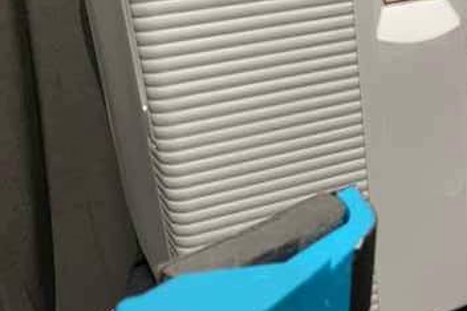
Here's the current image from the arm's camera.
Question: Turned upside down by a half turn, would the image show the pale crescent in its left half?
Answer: yes

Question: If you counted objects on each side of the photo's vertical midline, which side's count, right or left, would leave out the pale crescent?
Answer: left

